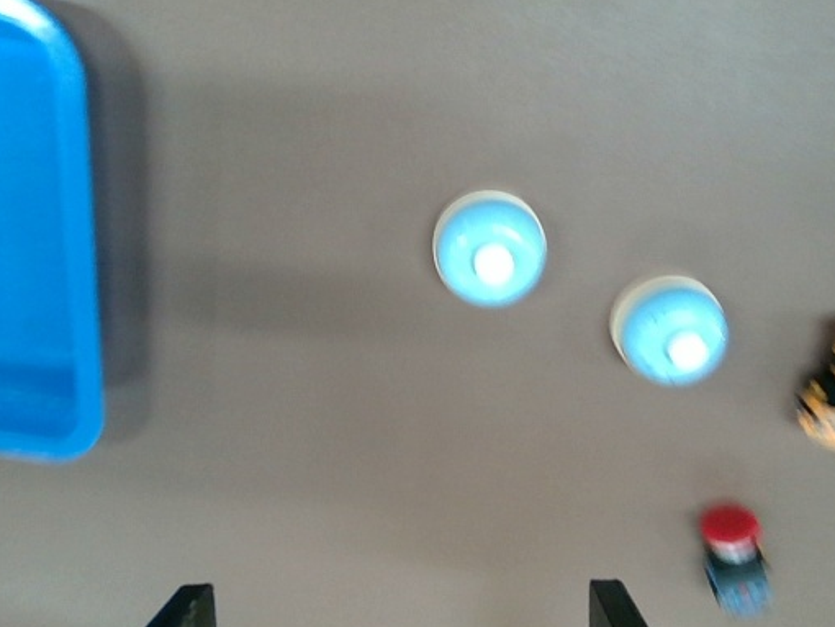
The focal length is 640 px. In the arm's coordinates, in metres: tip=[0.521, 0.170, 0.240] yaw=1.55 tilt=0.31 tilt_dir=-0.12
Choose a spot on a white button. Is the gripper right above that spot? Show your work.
White button: at (493, 261)
Spot straight below the gripper: (434, 295)
Error right in the picture ≈ 0.032 m
Error up in the picture ≈ 0.033 m
Picture right, in the arm's axes = (cos(yaw), sin(yaw)) = (cos(1.55), sin(1.55)) = (0.021, 1.000)
Picture up, in the arm's axes = (-sin(yaw), cos(yaw)) = (-1.000, 0.021)
Move = error right × picture right + error up × picture up = 0.032 × (0.021, 1.000) + 0.033 × (-1.000, 0.021) = (-0.032, 0.033) m
Goal = tip + move = (0.521, 0.170) + (-0.032, 0.033) = (0.489, 0.203) m
Distance to move = √((-0.032)² + 0.033²) = 0.046 m
Lined up (within 0.02 m)? 0.046 ≥ 0.02, so no
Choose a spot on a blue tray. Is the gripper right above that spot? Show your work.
Blue tray: at (9, 356)
Spot straight below the gripper: (434, 295)
Error right in the picture ≈ -0.271 m
Error up in the picture ≈ -0.038 m
Picture right, in the arm's axes = (cos(yaw), sin(yaw)) = (cos(1.55), sin(1.55)) = (0.021, 1.000)
Picture up, in the arm's axes = (-sin(yaw), cos(yaw)) = (-1.000, 0.021)
Move = error right × picture right + error up × picture up = -0.271 × (0.021, 1.000) + (-0.038) × (-1.000, 0.021) = (0.032, -0.272) m
Goal = tip + move = (0.521, 0.170) + (0.032, -0.272) = (0.553, -0.102) m
Distance to move = √(0.032² + (-0.272)²) = 0.274 m
Lined up (within 0.02 m)? 0.274 ≥ 0.02, so no
